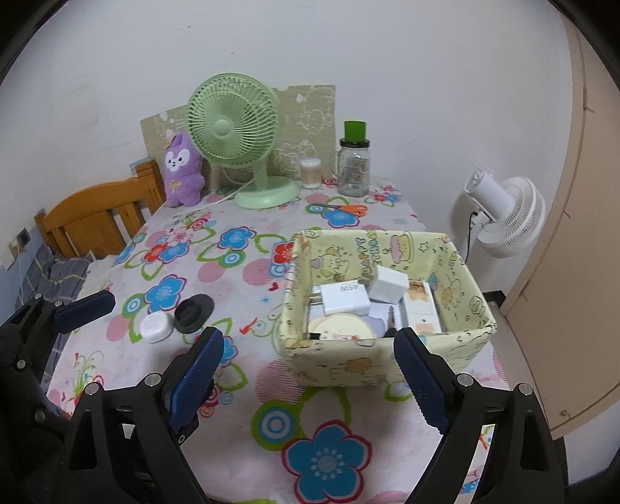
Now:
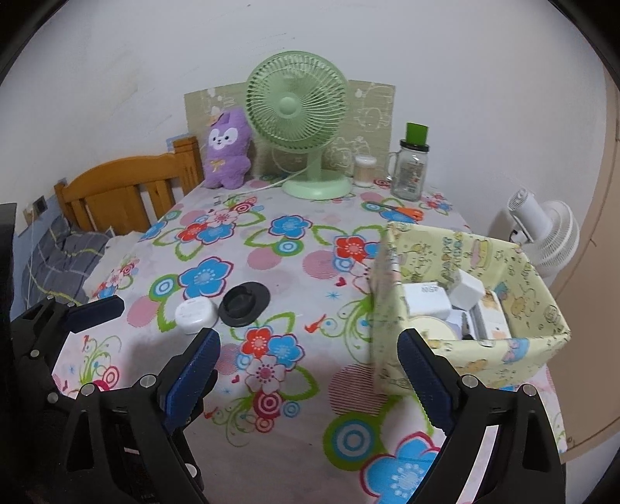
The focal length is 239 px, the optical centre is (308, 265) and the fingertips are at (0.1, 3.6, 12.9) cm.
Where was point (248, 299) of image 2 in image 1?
[195, 309]
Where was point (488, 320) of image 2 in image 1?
[413, 313]
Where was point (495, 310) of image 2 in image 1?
[423, 302]
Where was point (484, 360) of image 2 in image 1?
[367, 358]
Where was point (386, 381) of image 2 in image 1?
[294, 374]
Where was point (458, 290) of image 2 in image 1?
[377, 286]
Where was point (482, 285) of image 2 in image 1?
[406, 278]
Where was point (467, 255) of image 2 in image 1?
[387, 251]
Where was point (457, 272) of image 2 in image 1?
[376, 269]
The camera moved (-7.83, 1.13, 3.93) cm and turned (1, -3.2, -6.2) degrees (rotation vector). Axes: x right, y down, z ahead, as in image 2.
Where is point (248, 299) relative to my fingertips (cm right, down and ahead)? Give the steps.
Match in image 1: (195, 309)
Lens distortion: too large to triangulate
Depth by eye ≈ 28.6 cm
Right of the camera = (x − centre x) × depth ÷ focal length = (248 − 308) × 28.6 ÷ 239 = -7.2 cm
Down from the camera = (y − centre y) × depth ÷ focal length = (299 − 265) × 28.6 ÷ 239 = 4.1 cm
Offset = (right, down, depth) − fingertips = (-7.2, 4.1, 28.6) − (0.1, 3.6, 12.9) = (-7.3, 0.5, 15.7) cm
Between the fingers? no
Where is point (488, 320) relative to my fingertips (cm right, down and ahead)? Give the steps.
Match in image 1: (413, 313)
Lens distortion: too large to triangulate
Depth by eye ≈ 21.8 cm
Right of the camera ≈ 21.3 cm
Down from the camera ≈ 6.6 cm
Offset = (right, down, depth) − fingertips = (21.3, 6.6, 21.8) − (0.1, 3.6, 12.9) = (21.2, 3.0, 8.9) cm
Between the fingers? no
